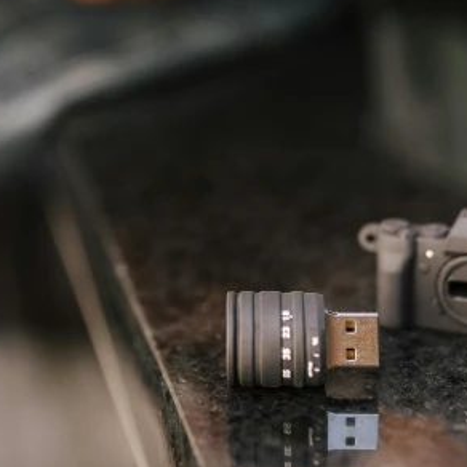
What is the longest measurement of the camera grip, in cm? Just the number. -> 2.5
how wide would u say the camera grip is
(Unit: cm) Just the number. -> 0.8
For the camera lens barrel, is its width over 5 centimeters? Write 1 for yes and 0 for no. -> 0
